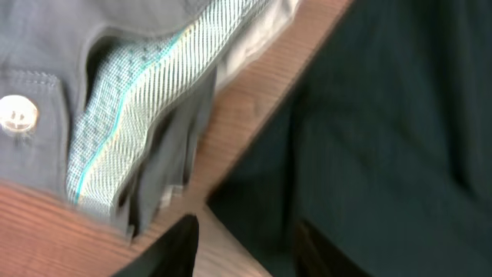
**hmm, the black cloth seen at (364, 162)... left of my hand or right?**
right

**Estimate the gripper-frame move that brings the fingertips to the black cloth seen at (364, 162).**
9.3 centimetres right, 3.0 centimetres down and 9.6 centimetres forward

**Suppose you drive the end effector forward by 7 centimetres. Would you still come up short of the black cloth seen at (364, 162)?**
Yes

